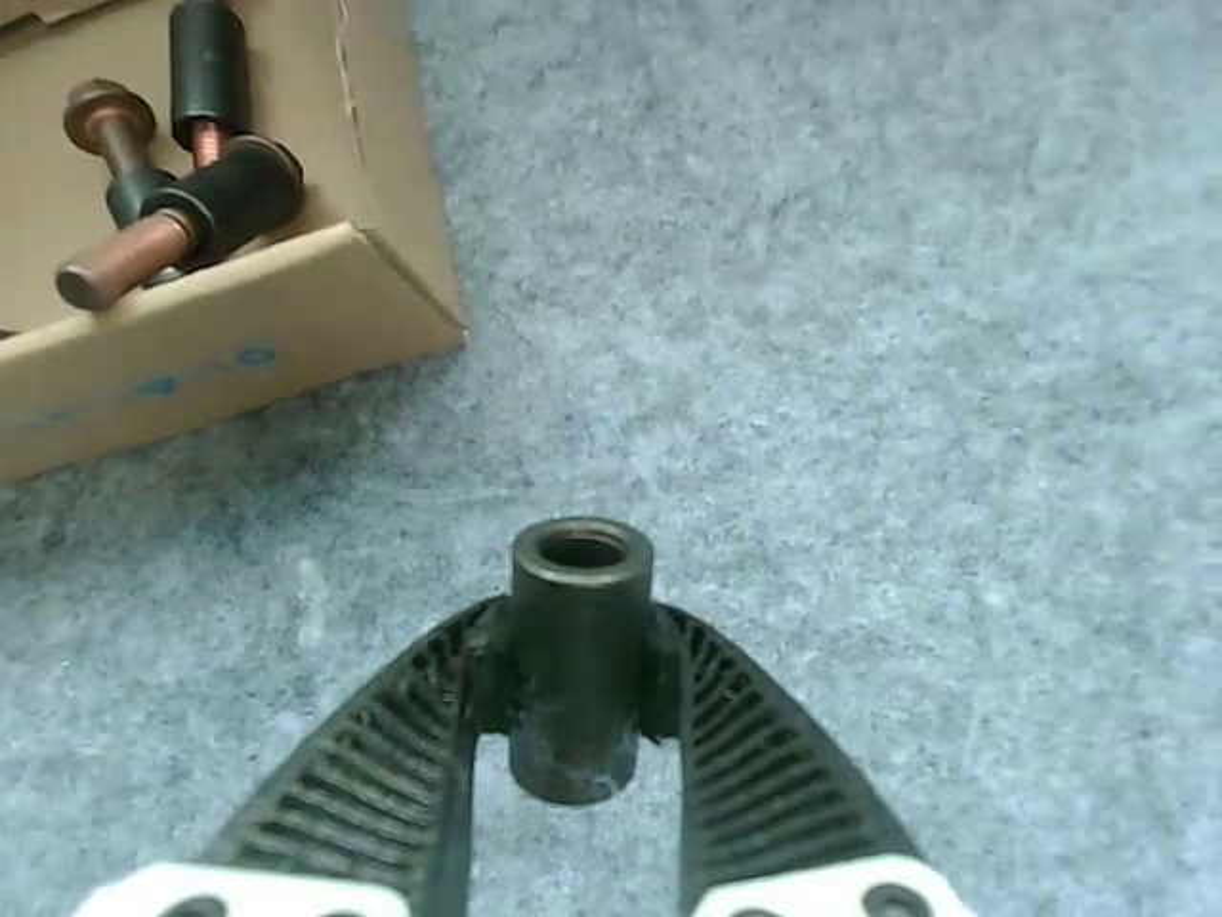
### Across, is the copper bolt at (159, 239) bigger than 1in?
no

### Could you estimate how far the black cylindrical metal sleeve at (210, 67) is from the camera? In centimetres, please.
Roughly 21.1cm from the viewpoint.

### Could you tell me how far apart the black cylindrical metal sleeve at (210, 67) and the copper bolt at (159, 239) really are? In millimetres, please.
I'd say 70mm.

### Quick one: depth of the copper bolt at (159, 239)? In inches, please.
That's 6.6in.

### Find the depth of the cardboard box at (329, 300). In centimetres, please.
Close to 16.6cm.

